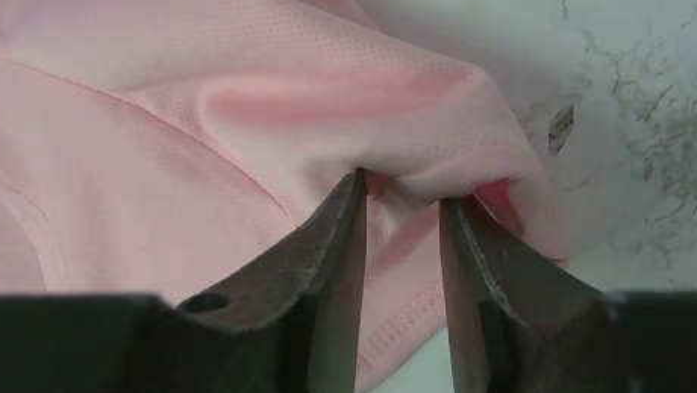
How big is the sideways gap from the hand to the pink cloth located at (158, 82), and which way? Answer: The arm's lateral step to align the jaws with the pink cloth located at (158, 82) is 7.5 cm to the left.
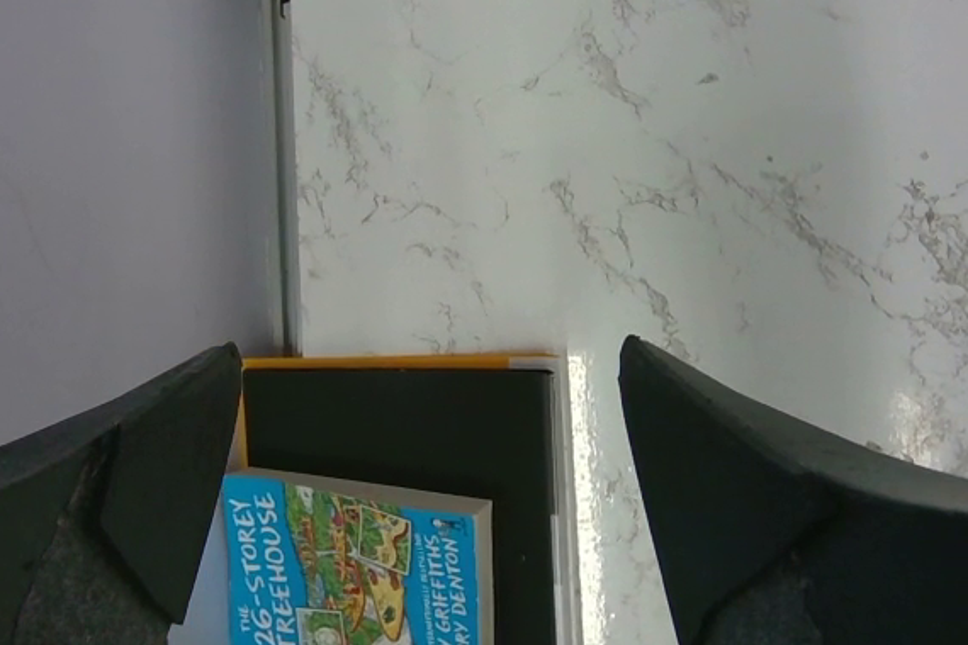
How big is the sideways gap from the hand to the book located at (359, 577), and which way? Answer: The arm's lateral step to align the jaws with the book located at (359, 577) is 4.7 cm to the left.
